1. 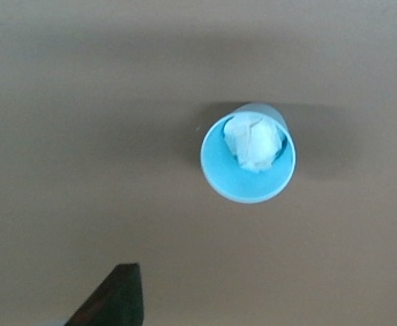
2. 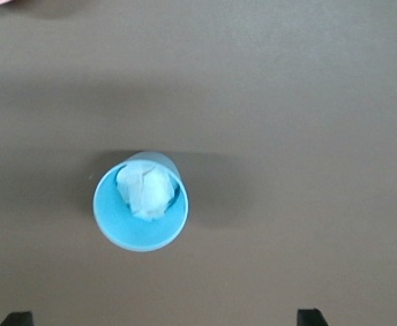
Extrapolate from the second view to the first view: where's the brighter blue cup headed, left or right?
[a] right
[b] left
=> [a] right
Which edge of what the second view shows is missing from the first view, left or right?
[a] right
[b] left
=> [a] right
